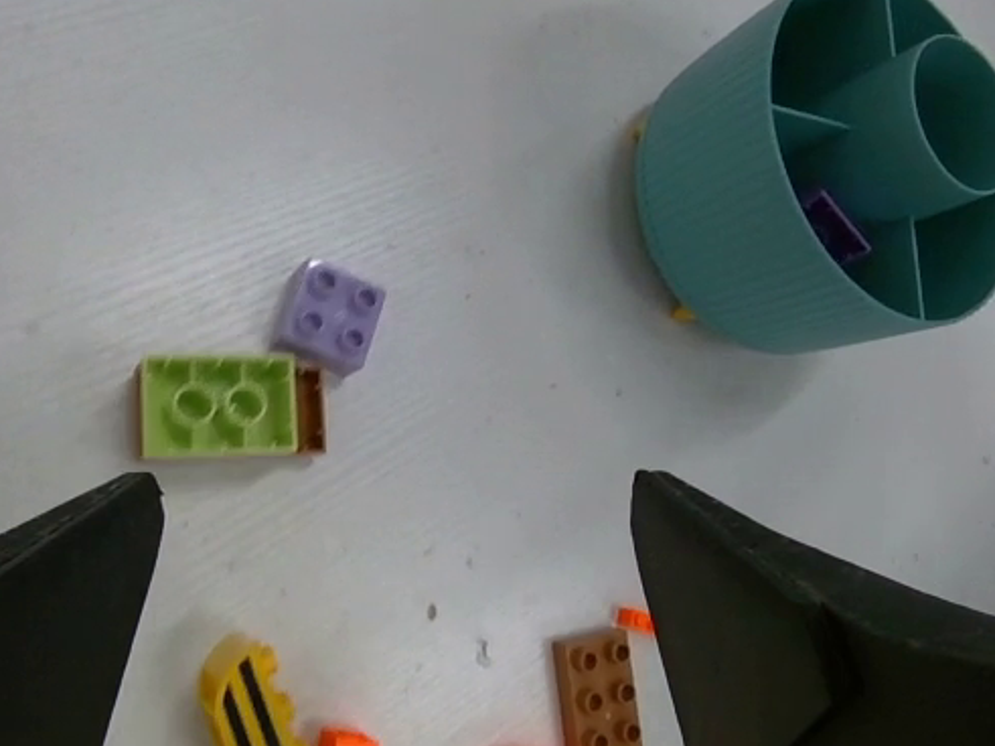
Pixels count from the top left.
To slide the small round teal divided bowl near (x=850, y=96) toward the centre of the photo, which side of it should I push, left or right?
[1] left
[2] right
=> 2
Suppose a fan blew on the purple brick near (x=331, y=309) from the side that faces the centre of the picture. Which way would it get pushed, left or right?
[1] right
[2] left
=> 2
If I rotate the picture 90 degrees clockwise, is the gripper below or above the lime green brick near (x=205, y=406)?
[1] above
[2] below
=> 2
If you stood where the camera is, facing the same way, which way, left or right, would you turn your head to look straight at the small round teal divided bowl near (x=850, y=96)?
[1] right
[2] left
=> 1
